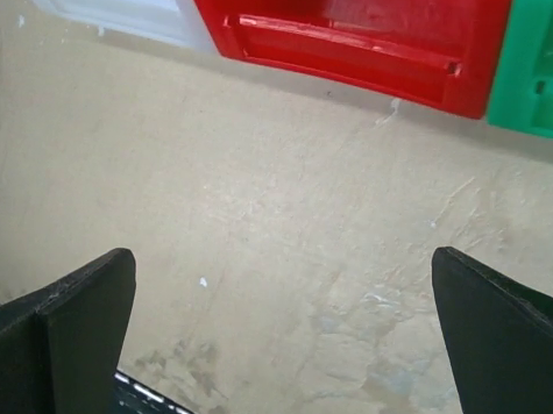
Where along the depth axis is point x=5, y=140, counting from the camera? Tell me briefly. -> Depth: 36.9 cm.
Tell me the distance between point x=5, y=140 and point x=117, y=62. Tell me briefly. -> Best guess: 12.5 cm.
how far away is point x=472, y=394 from the camera in this shot
Tell me briefly. -> I'd estimate 11.7 cm.
Which sits further from the lens, point x=511, y=151 or point x=121, y=215? Tell me briefly. -> Point x=121, y=215 is further.
How far is point x=104, y=37 located from point x=121, y=215? Tell me briefly. -> Around 11.1 cm.
